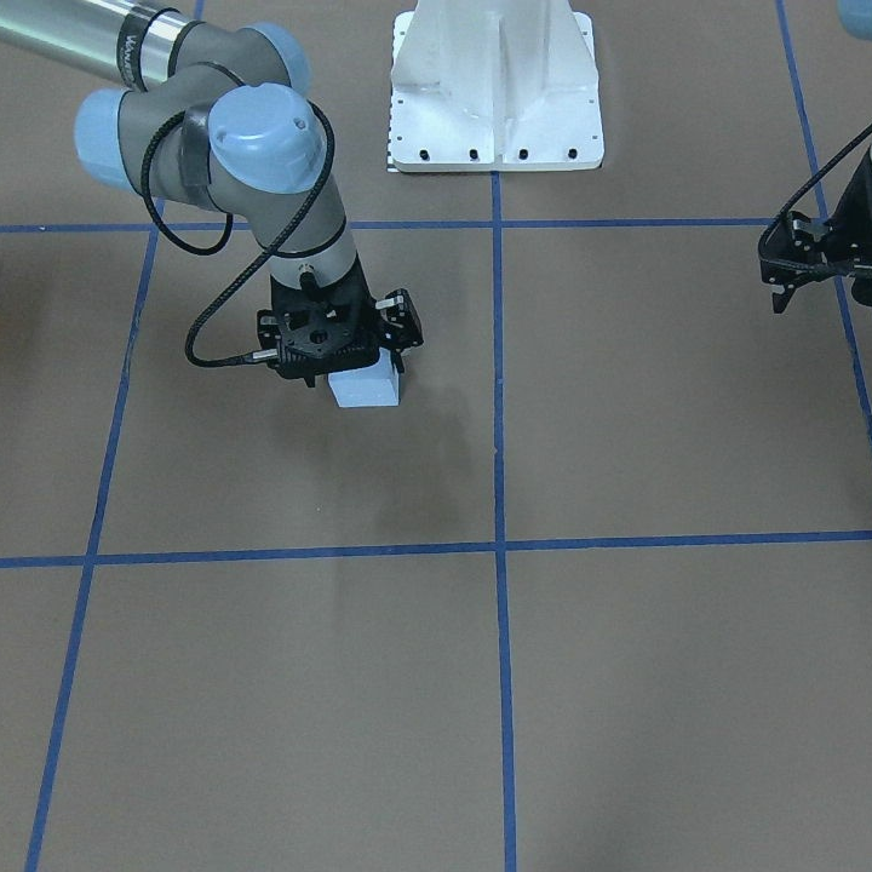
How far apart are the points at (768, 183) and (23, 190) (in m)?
0.894
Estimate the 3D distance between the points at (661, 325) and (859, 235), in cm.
35.5
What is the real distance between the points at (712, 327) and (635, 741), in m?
0.461
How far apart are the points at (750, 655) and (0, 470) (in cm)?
76.8
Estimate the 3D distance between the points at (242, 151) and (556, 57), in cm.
57.1
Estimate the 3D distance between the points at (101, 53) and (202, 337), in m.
0.305
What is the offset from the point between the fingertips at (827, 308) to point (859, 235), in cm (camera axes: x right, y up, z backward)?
-1.7, 3.3, 12.6
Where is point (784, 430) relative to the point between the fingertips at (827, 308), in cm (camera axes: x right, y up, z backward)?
0.7, -10.5, -16.9
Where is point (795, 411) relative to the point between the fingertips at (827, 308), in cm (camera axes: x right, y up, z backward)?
2.2, -8.4, -18.1
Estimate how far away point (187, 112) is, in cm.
61.4
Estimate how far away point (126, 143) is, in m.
0.618
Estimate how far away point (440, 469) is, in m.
0.865
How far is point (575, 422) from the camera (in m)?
0.892
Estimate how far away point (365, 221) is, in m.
0.994
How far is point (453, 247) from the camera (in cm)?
97.6
